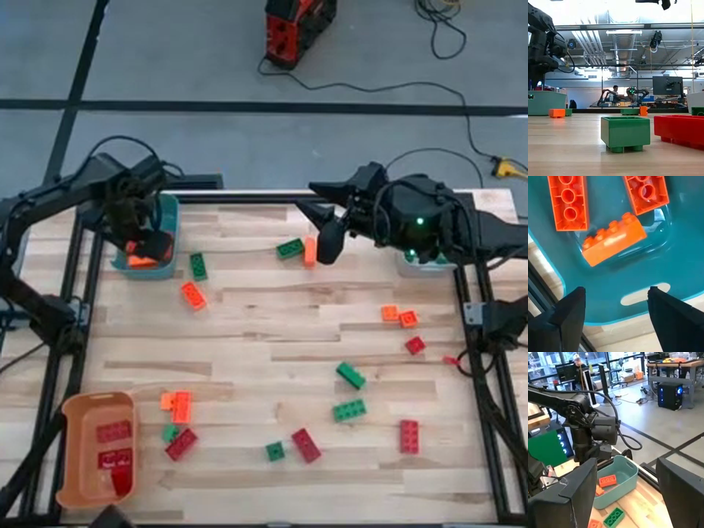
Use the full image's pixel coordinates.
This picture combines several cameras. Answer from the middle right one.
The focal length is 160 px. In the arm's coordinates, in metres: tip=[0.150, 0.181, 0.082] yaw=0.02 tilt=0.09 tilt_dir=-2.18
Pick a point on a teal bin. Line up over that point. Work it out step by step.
Teal bin: pixel (699, 249)
Spot straight below the gripper: (615, 251)
Offset right in the image ≈ 0.071 m
Offset up in the image ≈ 0.020 m
Image right, in the arm's axes = (cos(yaw), sin(yaw)) = (cos(0.02), sin(0.02)) = (1.000, 0.020)
Image up, in the arm's axes = (-sin(yaw), cos(yaw)) = (-0.020, 1.000)
Move = offset right * image right + offset up * image up = 0.071 * (1.000, 0.020) + 0.020 * (-0.020, 1.000) = (0.071, 0.021) m
Goal = tip + move = (0.150, 0.181) + (0.071, 0.021) = (0.221, 0.202) m
Distance to move = sqrt(0.071^2 + 0.021^2) = 0.074 m
Lined up to begin with (within 0.02 m)? 0.074 >= 0.02, so no
